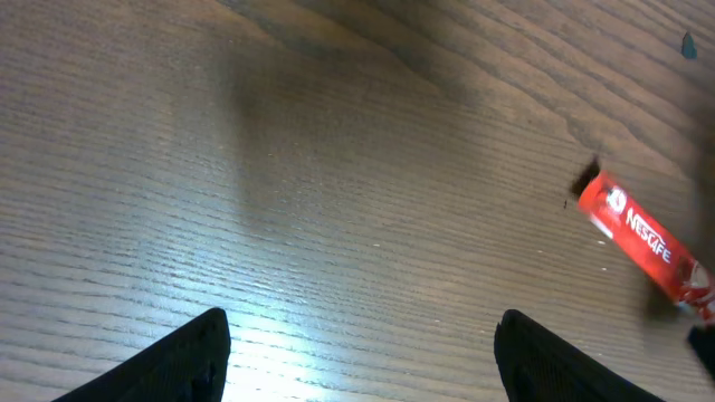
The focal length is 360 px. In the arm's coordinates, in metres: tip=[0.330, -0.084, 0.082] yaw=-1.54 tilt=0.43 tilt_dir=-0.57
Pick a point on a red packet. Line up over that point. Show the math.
Red packet: at (656, 251)
Where the gripper would land: (313, 248)
Gap right in the image ≈ 0.216 m
Gap up in the image ≈ -0.012 m
Image right, in the arm's axes = (cos(yaw), sin(yaw)) = (cos(-1.54), sin(-1.54)) = (0.031, -1.000)
Image up, in the arm's axes = (-sin(yaw), cos(yaw)) = (1.000, 0.031)
Move = gap right × image right + gap up × image up = 0.216 × (0.031, -1.000) + (-0.012) × (1.000, 0.031) = (-0.005, -0.216) m
Goal = tip + move = (0.330, -0.084) + (-0.005, -0.216) = (0.325, -0.300) m
Length of the move = √((-0.005)² + (-0.216)²) = 0.216 m
Lined up to begin with (within 0.02 m)? 0.216 ≥ 0.02, so no
